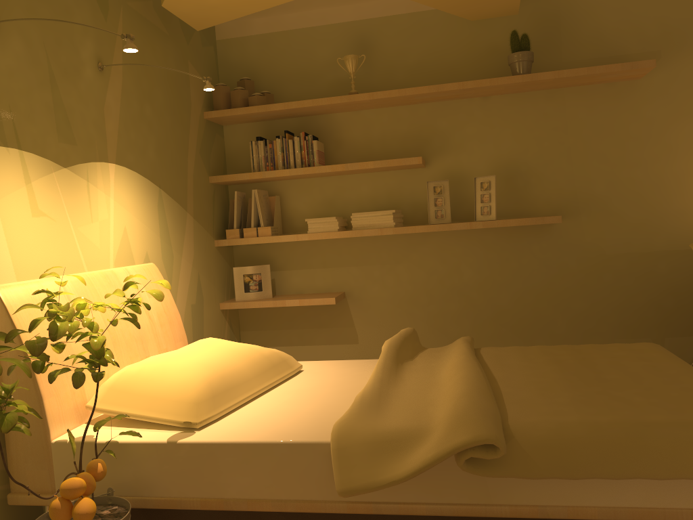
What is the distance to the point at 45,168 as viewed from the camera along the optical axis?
229cm

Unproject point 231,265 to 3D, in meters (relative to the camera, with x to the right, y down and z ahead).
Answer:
(-0.77, 0.04, 4.03)

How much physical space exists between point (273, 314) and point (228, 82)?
1.58 metres

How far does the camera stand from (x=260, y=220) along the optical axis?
12.3 feet

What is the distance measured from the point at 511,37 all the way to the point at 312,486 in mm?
2783

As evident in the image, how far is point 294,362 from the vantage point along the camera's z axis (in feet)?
8.49

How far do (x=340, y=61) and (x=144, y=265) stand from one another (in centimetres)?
188

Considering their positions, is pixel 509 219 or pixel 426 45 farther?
pixel 426 45

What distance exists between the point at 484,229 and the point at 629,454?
7.58 feet

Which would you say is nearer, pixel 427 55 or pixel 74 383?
pixel 74 383

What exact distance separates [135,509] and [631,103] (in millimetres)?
3342

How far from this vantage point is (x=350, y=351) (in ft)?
13.0

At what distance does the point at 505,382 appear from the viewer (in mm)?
2069

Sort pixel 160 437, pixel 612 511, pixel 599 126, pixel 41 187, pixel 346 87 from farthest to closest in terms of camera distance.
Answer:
1. pixel 346 87
2. pixel 599 126
3. pixel 41 187
4. pixel 160 437
5. pixel 612 511

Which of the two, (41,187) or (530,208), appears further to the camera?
(530,208)

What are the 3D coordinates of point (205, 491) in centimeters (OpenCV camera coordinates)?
(-43, 71, 183)

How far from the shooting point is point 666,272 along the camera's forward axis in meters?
3.56

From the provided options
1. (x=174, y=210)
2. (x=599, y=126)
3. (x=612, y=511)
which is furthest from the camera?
(x=599, y=126)

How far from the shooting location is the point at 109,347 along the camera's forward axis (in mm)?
2334

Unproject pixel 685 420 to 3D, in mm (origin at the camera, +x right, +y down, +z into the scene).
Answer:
(893, 422, 1582)

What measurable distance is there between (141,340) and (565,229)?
252cm

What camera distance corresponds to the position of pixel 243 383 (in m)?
2.21

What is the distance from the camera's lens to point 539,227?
3.68 metres
